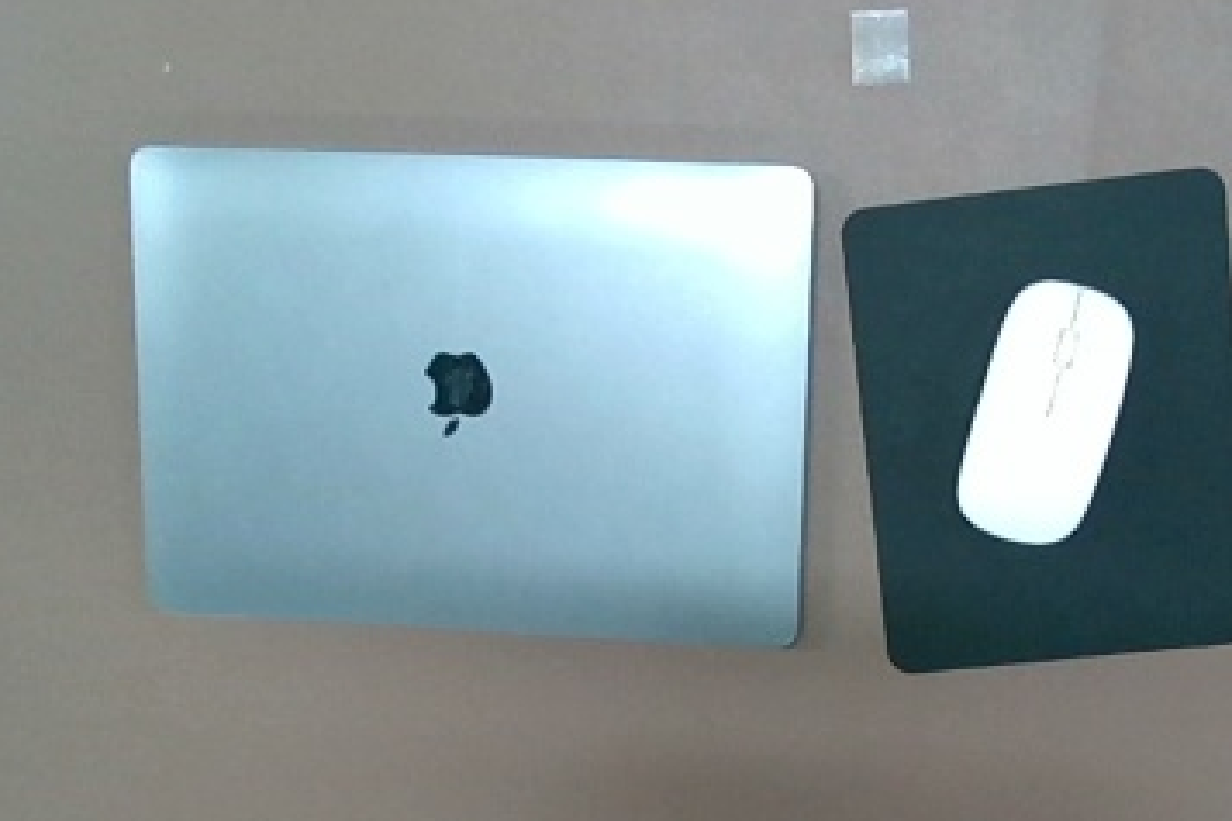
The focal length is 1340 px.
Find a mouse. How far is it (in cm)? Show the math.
Pixel: (1050, 401)
Edges: (1011, 538), (1083, 286)
Size in the image = sqrt((1083 - 1011)^2 + (538 - 286)^2) = 262 px
Real size: about 11.3 cm
Distance from the camera = focal length * real size / size in the image = 1340 * 11.3 / 262 = 57.8 cm
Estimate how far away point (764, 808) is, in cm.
62.5
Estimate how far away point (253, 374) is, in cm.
60.0
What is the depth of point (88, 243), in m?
0.606
